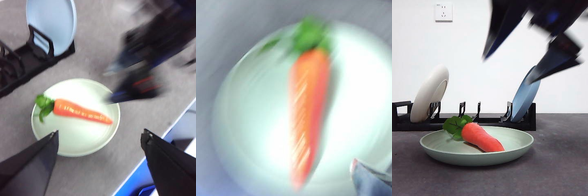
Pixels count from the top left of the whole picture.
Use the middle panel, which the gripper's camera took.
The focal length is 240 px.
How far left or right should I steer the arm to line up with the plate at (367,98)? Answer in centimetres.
Right by 10.3 centimeters.
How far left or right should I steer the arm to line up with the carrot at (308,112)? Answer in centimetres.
Right by 3.9 centimeters.
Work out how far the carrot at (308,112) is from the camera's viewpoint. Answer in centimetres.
About 23.9 centimeters.
